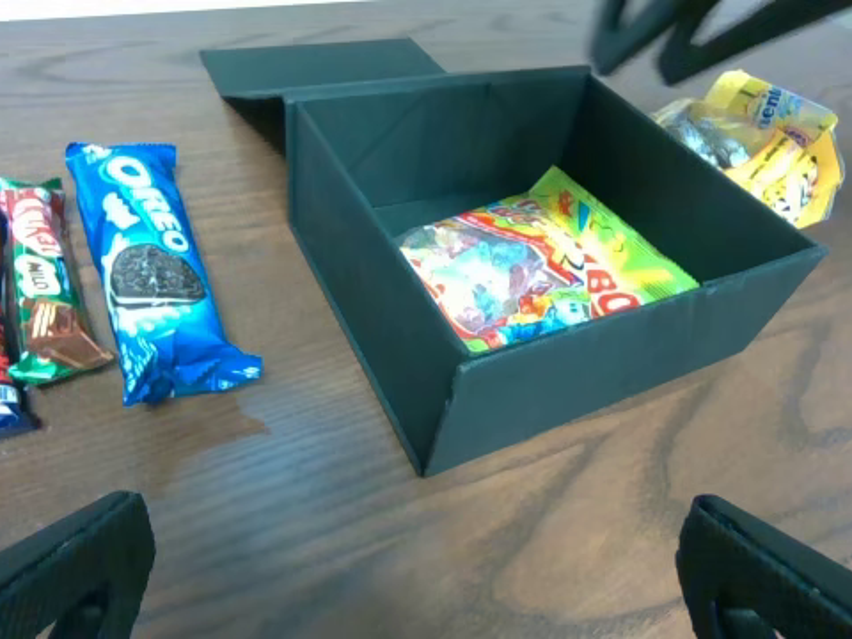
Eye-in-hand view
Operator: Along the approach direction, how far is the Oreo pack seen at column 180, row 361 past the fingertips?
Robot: Approx. 13.3 cm.
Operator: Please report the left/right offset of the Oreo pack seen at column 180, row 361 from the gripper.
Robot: 9.4 cm to the left, more or less.
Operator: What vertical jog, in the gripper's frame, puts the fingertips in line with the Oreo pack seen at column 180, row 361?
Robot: It's 4.6 cm down.
